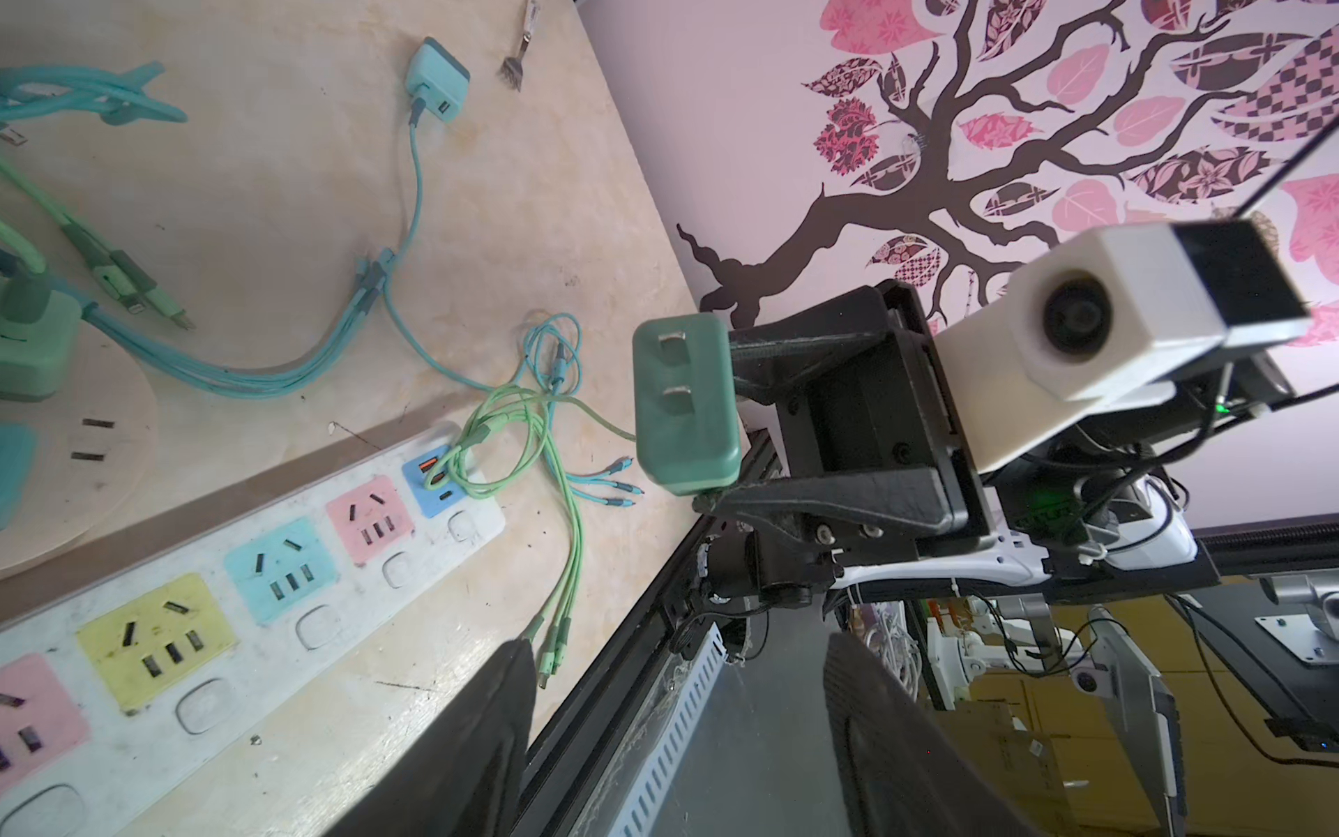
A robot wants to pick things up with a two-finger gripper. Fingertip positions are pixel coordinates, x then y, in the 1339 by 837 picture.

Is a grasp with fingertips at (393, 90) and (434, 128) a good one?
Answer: Yes

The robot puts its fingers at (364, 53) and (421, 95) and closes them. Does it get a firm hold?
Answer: No

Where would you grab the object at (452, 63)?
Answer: [[393, 108], [430, 135]]

